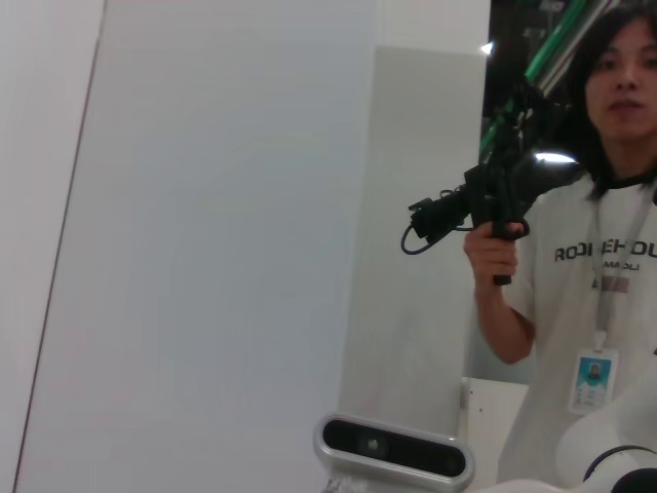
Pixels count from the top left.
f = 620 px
Give me the depth of the person @ (590, 277).
A) 186.0 centimetres
B) 345.3 centimetres
C) 640.9 centimetres
D) 100.2 centimetres
D

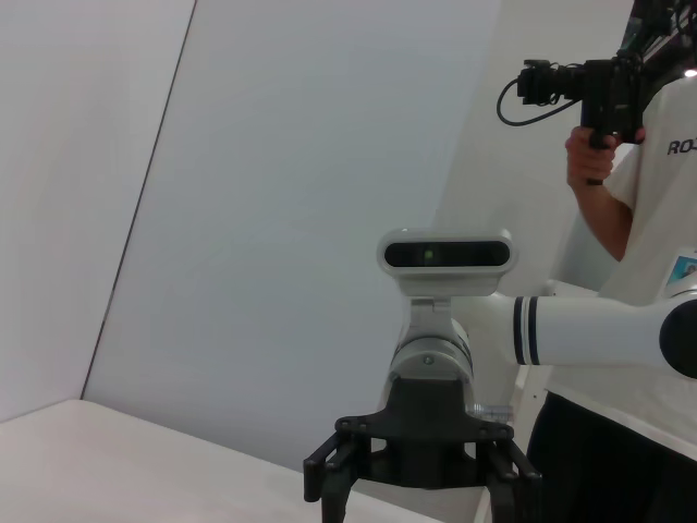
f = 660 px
Give me the depth of pixel (597, 227).
A) 63.4 centimetres
B) 37.3 centimetres
C) 107.6 centimetres
C

